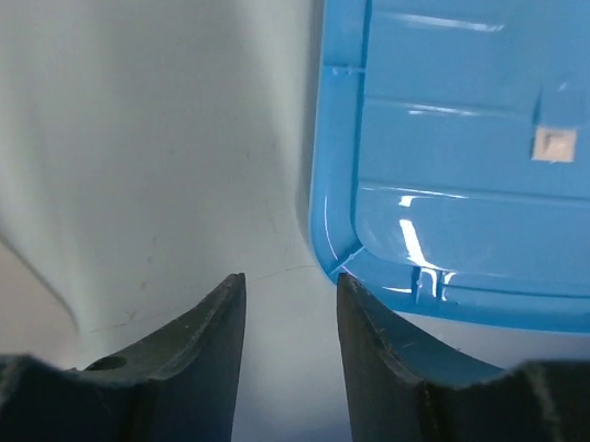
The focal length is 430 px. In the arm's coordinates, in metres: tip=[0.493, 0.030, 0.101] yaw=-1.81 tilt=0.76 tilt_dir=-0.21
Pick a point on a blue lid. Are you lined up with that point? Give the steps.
Blue lid: at (487, 187)
Going straight down, the gripper lands at: (296, 244)
Offset right in the image ≈ 0.101 m
Offset up in the image ≈ 0.030 m
Image right, in the arm's axes = (cos(yaw), sin(yaw)) = (cos(-1.81), sin(-1.81)) = (-0.237, -0.972)
Image up, in the arm's axes = (-sin(yaw), cos(yaw)) = (0.972, -0.237)
Move = offset right × image right + offset up × image up = 0.101 × (-0.237, -0.972) + 0.030 × (0.972, -0.237) = (0.005, -0.105) m
Goal = tip + move = (0.493, 0.030) + (0.005, -0.105) = (0.498, -0.075) m
Distance to move = √(0.005² + (-0.105)²) = 0.105 m
Lined up (within 0.02 m)? 0.105 ≥ 0.02, so no
